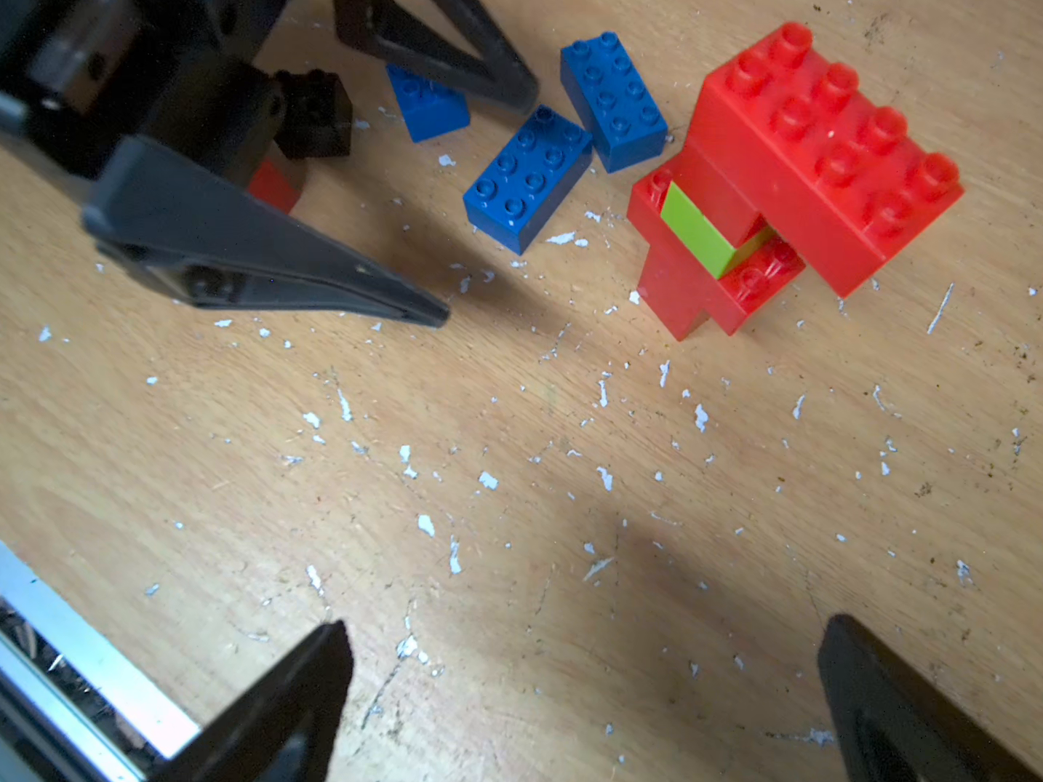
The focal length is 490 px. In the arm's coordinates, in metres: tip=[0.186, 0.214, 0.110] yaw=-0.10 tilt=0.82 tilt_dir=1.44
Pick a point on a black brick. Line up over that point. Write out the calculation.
Black brick: pixel (317, 114)
Going straight down, the gripper lands at: (564, 603)
Offset right in the image ≈ -0.121 m
Offset up in the image ≈ 0.198 m
Image right, in the arm's axes = (cos(yaw), sin(yaw)) = (cos(-0.10), sin(-0.10)) = (0.995, -0.100)
Image up, in the arm's axes = (-sin(yaw), cos(yaw)) = (0.100, 0.995)
Move = offset right × image right + offset up × image up = -0.121 × (0.995, -0.100) + 0.198 × (0.100, 0.995) = (-0.101, 0.209) m
Goal = tip + move = (0.186, 0.214) + (-0.101, 0.209) = (0.085, 0.423) m
Distance to move = √((-0.101)² + 0.209²) = 0.232 m
Lined up to begin with (within 0.02 m)? 0.232 ≥ 0.02, so no
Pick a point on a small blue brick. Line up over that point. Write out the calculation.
Small blue brick: pixel (430, 100)
Going straight down, the gripper lands at: (564, 603)
Offset right in the image ≈ -0.070 m
Offset up in the image ≈ 0.211 m
Image right, in the arm's axes = (cos(yaw), sin(yaw)) = (cos(-0.10), sin(-0.10)) = (0.995, -0.100)
Image up, in the arm's axes = (-sin(yaw), cos(yaw)) = (0.100, 0.995)
Move = offset right × image right + offset up × image up = -0.070 × (0.995, -0.100) + 0.211 × (0.100, 0.995) = (-0.049, 0.217) m
Goal = tip + move = (0.186, 0.214) + (-0.049, 0.217) = (0.137, 0.431) m
Distance to move = √((-0.049)² + 0.217²) = 0.222 m
Lined up to begin with (within 0.02 m)? 0.222 ≥ 0.02, so no
